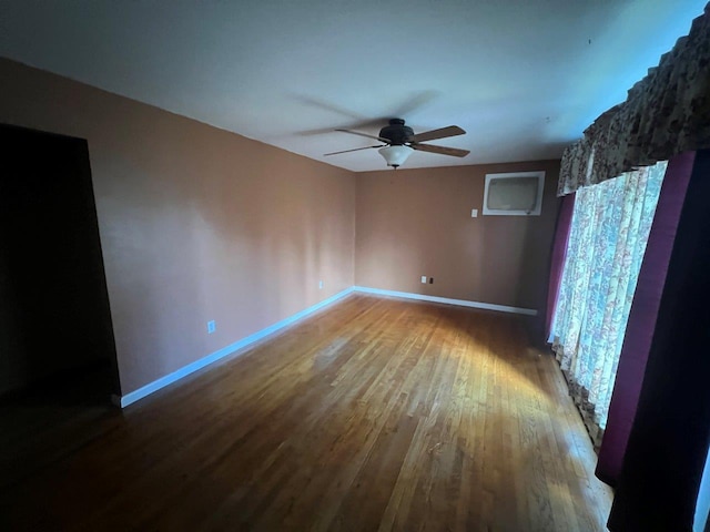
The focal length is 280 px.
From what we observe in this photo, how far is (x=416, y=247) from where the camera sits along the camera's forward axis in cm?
506

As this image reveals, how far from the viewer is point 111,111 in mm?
1968

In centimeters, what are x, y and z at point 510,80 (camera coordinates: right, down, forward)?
(92, -110, 168)

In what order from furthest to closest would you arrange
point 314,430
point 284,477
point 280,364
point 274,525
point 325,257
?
point 325,257 → point 280,364 → point 314,430 → point 284,477 → point 274,525

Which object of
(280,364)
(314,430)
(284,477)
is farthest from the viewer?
(280,364)

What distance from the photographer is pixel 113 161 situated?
2.01 metres

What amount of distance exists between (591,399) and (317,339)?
8.52ft

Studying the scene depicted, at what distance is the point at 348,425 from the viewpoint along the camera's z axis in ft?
6.80

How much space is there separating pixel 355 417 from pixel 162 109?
2840 mm

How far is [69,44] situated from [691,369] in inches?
119

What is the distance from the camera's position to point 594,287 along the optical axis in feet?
7.18

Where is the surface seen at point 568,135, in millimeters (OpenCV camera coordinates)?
(2104, -1284, 2801)

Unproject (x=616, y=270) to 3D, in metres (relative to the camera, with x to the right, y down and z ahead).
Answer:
(1.71, 0.03, 1.87)

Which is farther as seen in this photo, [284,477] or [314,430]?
[314,430]

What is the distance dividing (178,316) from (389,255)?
3609 millimetres

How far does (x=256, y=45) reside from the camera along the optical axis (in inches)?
54.4

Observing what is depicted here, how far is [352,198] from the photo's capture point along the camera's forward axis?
5.30m

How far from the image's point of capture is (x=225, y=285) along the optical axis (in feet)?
9.78

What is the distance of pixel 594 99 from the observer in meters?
1.93

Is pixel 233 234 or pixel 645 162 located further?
pixel 233 234

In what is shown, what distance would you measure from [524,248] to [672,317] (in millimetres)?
3467

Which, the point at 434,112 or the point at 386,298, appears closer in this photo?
the point at 434,112

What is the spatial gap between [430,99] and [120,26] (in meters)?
1.70
